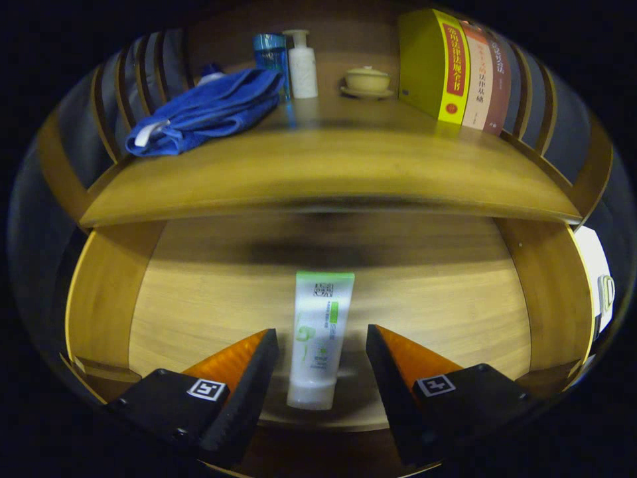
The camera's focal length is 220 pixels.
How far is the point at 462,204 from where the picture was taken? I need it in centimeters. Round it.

approx. 12 cm

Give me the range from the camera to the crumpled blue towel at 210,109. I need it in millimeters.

approx. 164 mm

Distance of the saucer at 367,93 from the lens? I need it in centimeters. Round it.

approx. 29 cm

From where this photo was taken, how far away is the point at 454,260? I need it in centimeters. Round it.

approx. 18 cm

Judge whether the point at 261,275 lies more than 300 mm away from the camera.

no

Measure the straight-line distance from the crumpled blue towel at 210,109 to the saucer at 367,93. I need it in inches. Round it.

approx. 11 in

